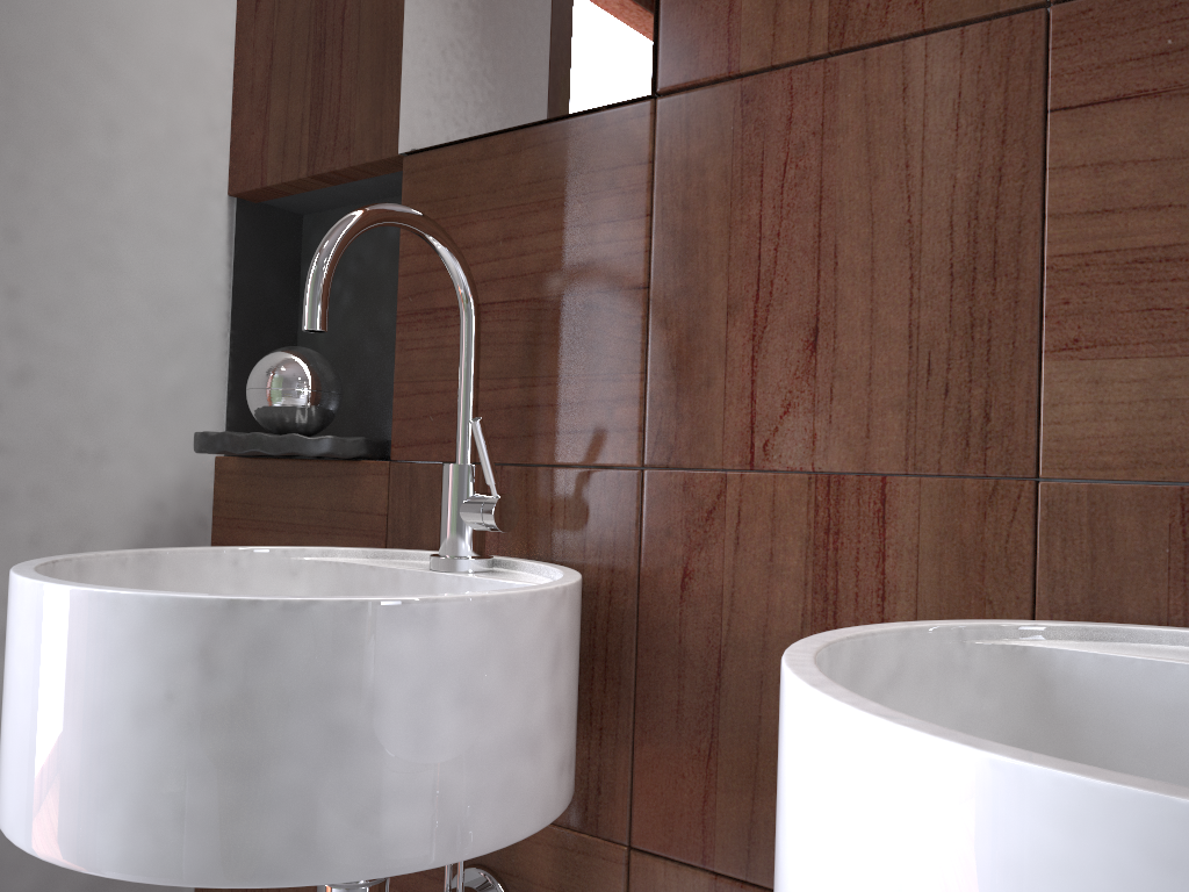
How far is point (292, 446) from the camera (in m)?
1.145
